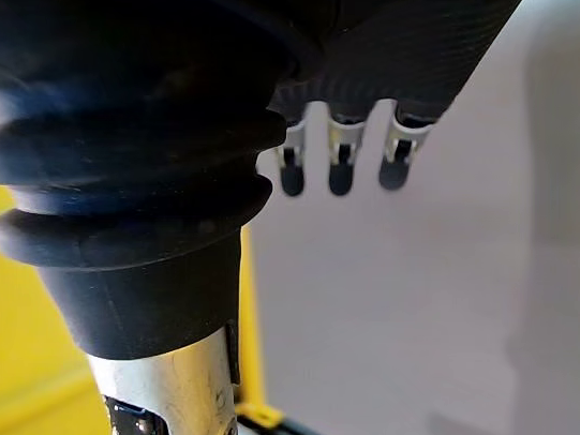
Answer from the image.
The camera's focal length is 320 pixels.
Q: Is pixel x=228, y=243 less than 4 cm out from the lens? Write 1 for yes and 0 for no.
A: 0
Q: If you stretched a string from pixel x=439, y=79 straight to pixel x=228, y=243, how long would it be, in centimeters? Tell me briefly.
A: The distance of pixel x=439, y=79 from pixel x=228, y=243 is about 7 cm.
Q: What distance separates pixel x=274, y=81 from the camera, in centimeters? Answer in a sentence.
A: As far as I can tell, pixel x=274, y=81 is 7 cm from the camera.
